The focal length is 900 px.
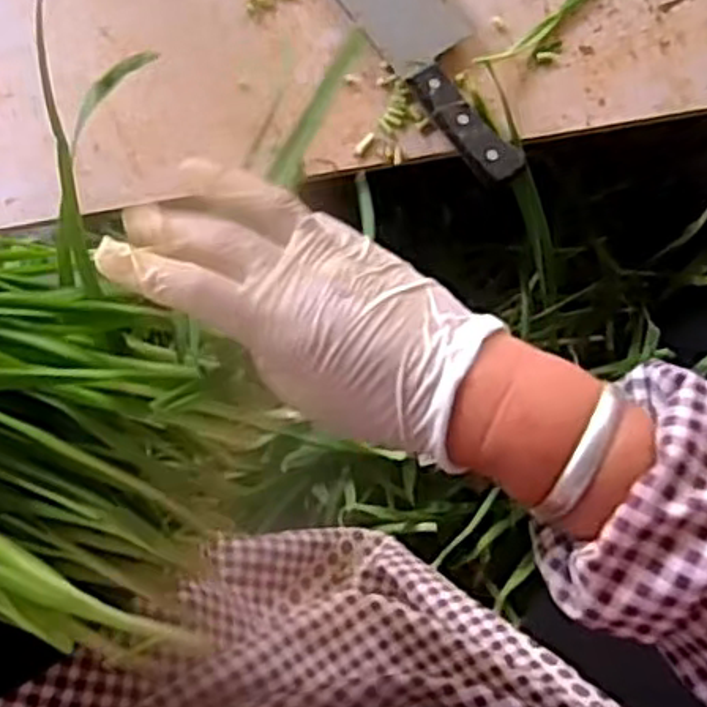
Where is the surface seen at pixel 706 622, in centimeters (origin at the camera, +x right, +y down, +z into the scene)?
(12.5, 9.4, 34.6)

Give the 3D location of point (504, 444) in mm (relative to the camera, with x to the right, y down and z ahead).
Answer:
(56, 33, 349)

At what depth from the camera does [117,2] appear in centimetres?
62.6

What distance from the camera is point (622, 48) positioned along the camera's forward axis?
634 millimetres

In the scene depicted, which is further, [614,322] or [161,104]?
[614,322]

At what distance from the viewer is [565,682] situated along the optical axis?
511 mm

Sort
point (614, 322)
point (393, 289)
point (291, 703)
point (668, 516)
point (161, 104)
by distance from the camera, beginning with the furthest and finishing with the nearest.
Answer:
point (614, 322)
point (161, 104)
point (291, 703)
point (393, 289)
point (668, 516)

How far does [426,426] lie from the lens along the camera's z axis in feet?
1.17

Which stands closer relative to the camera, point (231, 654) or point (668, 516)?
point (668, 516)

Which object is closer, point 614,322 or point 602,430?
point 602,430

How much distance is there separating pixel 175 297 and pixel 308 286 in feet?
0.17

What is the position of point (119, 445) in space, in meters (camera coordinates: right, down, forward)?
(-0.102, 0.039, 0.398)

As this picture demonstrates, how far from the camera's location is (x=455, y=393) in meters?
0.35

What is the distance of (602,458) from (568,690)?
8.07 inches

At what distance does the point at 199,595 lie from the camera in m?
0.50

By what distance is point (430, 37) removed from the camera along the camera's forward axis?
0.62m

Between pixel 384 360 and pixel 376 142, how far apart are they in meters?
0.30

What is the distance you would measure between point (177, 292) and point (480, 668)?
0.27 meters

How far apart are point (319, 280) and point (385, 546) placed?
0.945 ft

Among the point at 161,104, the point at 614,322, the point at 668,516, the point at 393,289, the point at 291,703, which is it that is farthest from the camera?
the point at 614,322

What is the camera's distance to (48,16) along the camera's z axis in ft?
2.03

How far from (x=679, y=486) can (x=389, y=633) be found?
9.41 inches

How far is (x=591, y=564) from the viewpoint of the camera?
34.0cm
